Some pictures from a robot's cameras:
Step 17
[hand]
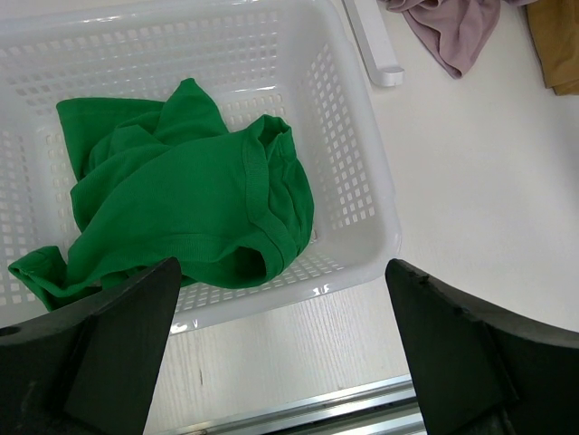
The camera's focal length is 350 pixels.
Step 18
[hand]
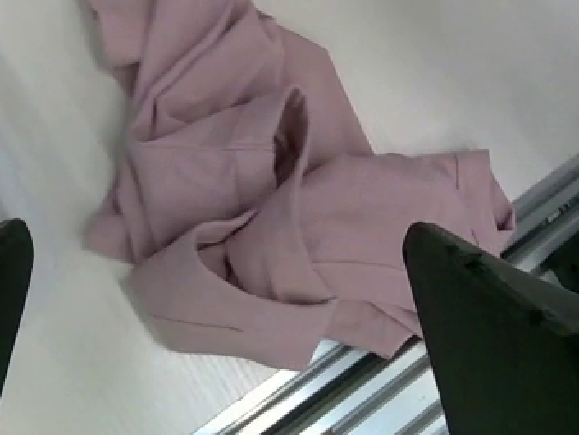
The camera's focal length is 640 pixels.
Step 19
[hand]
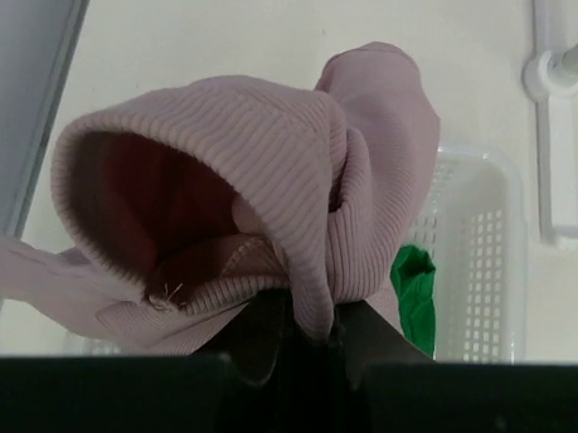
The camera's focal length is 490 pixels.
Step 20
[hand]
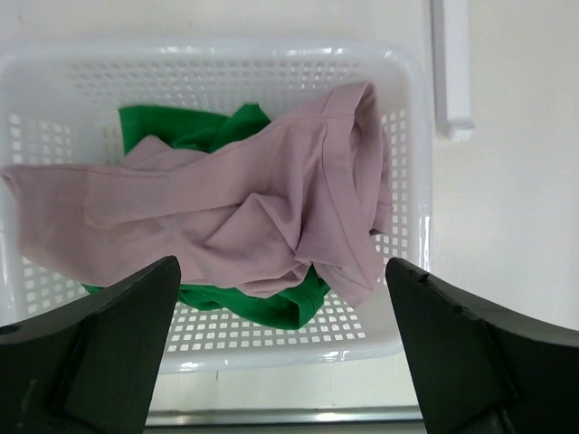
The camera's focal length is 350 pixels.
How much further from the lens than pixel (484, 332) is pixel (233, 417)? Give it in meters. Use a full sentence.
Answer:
The additional distance from the camera to pixel (233, 417), beyond pixel (484, 332), is 0.328 m.
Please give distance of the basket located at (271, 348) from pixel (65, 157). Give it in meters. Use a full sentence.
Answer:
Measured point to point, the basket located at (271, 348) and pixel (65, 157) are 0.262 m apart.
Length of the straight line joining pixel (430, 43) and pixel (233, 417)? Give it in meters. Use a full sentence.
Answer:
Pixel (430, 43) and pixel (233, 417) sit about 0.483 m from each other.
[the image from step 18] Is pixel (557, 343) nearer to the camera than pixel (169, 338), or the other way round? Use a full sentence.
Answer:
Between pixel (557, 343) and pixel (169, 338), the nearer to the camera turns out to be pixel (557, 343).
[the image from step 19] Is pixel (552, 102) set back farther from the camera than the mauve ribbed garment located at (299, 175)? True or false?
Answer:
True
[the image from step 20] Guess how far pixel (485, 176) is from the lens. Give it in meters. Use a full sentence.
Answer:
Pixel (485, 176) lies at roughly 0.410 m from the camera.
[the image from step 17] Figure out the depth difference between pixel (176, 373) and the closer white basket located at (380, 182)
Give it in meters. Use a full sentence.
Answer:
Relative to the white basket located at (380, 182), pixel (176, 373) is further back by 0.055 m.
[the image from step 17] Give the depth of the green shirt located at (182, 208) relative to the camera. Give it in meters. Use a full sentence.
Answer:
The range from the camera to the green shirt located at (182, 208) is 0.293 m.
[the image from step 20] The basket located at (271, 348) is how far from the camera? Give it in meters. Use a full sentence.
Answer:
The basket located at (271, 348) lies at roughly 0.300 m from the camera.
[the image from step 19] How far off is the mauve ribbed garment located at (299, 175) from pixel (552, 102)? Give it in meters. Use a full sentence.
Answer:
As the crow flies, pixel (552, 102) to the mauve ribbed garment located at (299, 175) is 0.485 m.
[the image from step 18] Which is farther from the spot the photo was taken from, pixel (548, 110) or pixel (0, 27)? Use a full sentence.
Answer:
Of the two, pixel (548, 110) and pixel (0, 27), the farther is pixel (548, 110).
